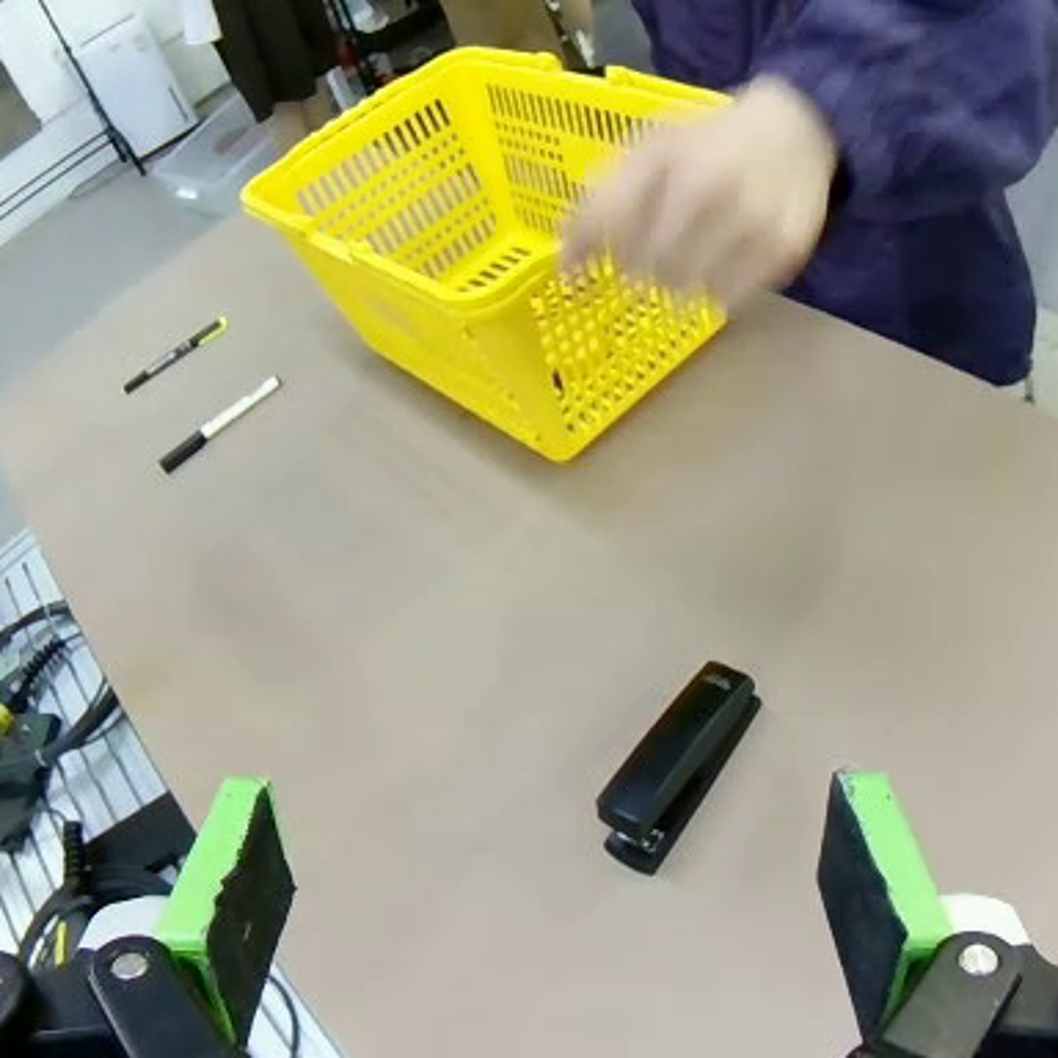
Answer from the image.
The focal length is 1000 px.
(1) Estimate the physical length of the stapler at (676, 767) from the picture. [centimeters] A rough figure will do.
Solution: around 12 cm
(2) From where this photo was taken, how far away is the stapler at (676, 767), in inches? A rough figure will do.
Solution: Roughly 20 in.
